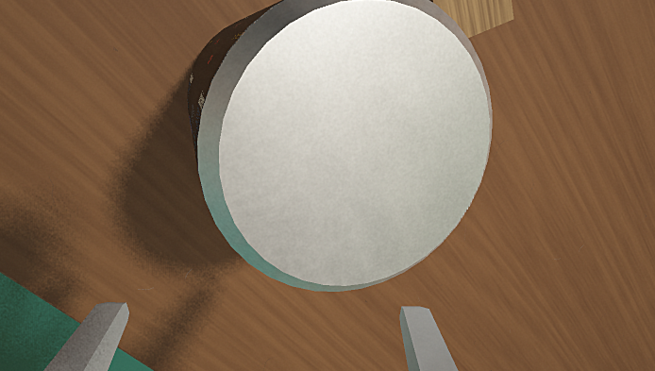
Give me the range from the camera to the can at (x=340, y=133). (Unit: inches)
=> 3.6
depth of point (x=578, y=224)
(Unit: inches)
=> 11.3
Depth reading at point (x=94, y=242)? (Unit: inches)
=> 7.3
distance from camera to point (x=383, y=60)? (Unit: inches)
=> 3.5
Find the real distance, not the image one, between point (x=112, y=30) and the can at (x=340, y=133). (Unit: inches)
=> 5.0
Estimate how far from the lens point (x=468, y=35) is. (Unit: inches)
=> 7.0
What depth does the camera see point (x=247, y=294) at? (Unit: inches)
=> 8.7
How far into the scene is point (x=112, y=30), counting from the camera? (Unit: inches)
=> 6.5
